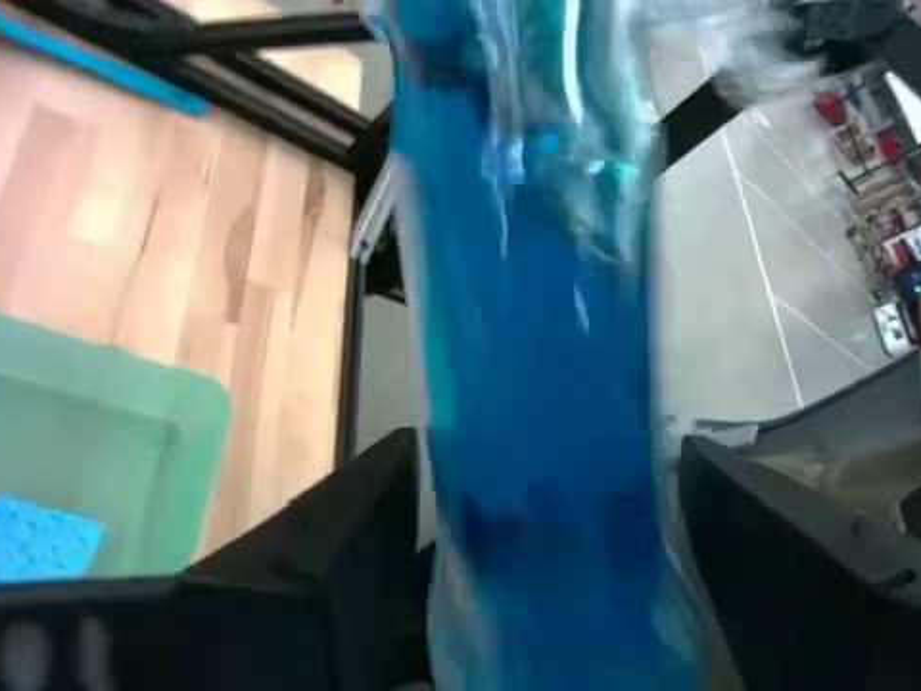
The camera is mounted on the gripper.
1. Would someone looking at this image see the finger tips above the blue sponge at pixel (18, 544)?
yes
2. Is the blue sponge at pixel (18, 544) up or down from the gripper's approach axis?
down
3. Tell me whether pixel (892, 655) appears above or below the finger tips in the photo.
below
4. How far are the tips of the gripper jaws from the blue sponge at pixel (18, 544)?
39.6 centimetres
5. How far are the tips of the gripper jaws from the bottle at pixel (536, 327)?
3.2 centimetres
